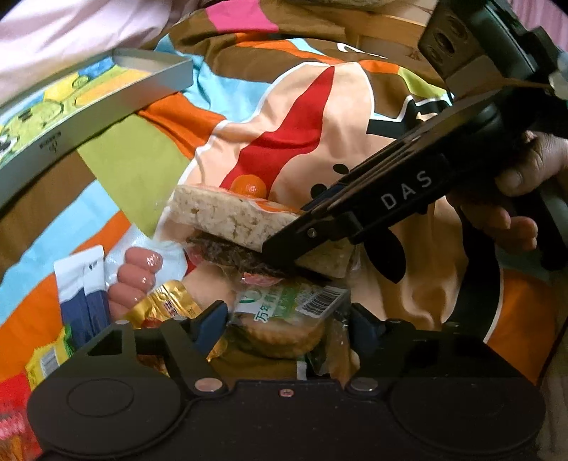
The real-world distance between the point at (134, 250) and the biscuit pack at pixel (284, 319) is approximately 12 centimetres.
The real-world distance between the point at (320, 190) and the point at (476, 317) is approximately 15 centimetres.
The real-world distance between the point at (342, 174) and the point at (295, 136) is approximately 8 centimetres.
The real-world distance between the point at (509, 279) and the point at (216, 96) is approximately 35 centimetres.
